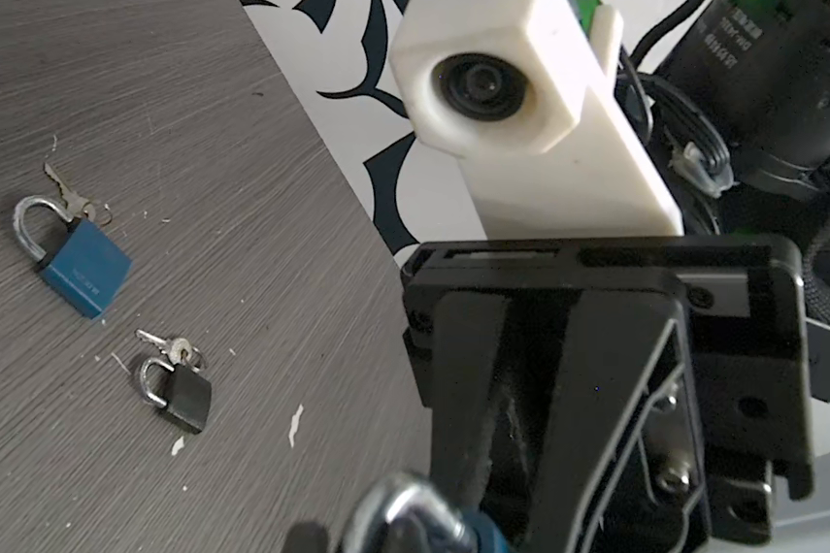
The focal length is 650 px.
the padlock at (86, 269) tip-to-tip length: 7.2 centimeters.
estimated width of the padlock at (86, 269): 4.3 centimeters.
